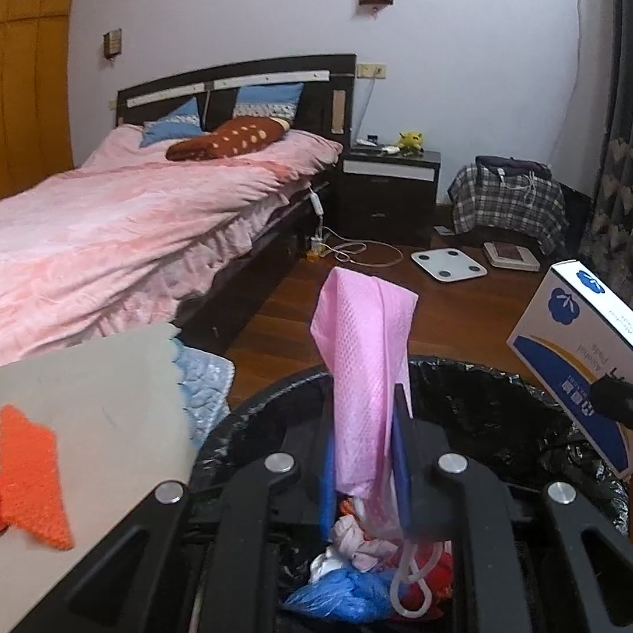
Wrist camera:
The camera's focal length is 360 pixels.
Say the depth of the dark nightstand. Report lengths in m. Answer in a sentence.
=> The camera is separated from the dark nightstand by 1.74 m.
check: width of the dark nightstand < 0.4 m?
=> no
